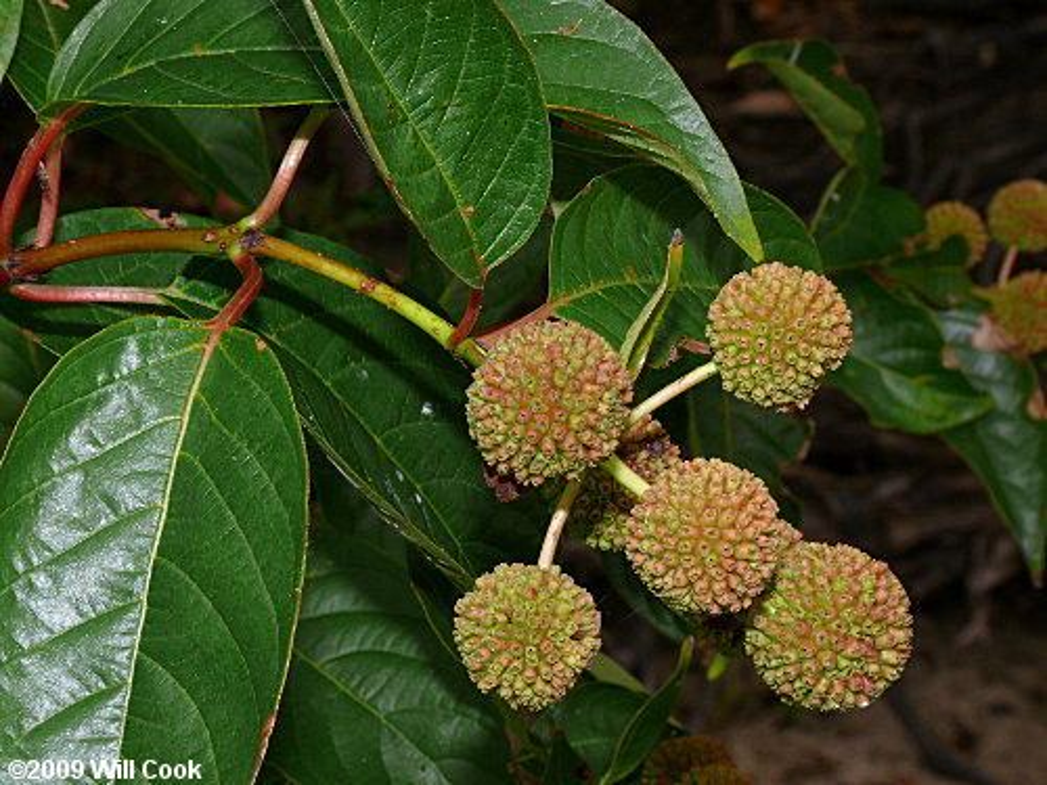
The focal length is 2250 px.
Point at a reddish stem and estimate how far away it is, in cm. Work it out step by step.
Location: (86, 296)
Edges: (9, 289), (162, 298)
Size in the image = √((162 - 9)² + (298 - 289)²) = 153 px
True size ≈ 1.9 cm
Depth = focal length · true size / size in the image = 2250 · 1.9 / 153 = 27.9 cm
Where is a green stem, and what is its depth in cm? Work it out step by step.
Location: (558, 524)
Edges: (543, 568), (574, 480)
Size in the image = √((574 - 543)² + (568 - 480)²) = 93 px
True size ≈ 1.1 cm
Depth = focal length · true size / size in the image = 2250 · 1.1 / 93 = 26.6 cm
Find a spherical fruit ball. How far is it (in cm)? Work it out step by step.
Location: (706, 536)
Edges: (627, 543), (796, 532)
Size in the image = √((796 - 627)² + (543 - 532)²) = 169 px
True size ≈ 1.9 cm
Depth = focal length · true size / size in the image = 2250 · 1.9 / 169 = 25.3 cm
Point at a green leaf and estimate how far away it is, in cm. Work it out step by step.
Location: (386, 413)
Edges: (269, 266), (507, 559)
Size in the image = √((507 - 269)² + (559 - 266)²) = 377 px
True size ≈ 4.9 cm
Depth = focal length · true size / size in the image = 2250 · 4.9 / 377 = 29.2 cm
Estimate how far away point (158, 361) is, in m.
0.269
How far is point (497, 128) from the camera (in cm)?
26.3
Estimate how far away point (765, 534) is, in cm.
25.2
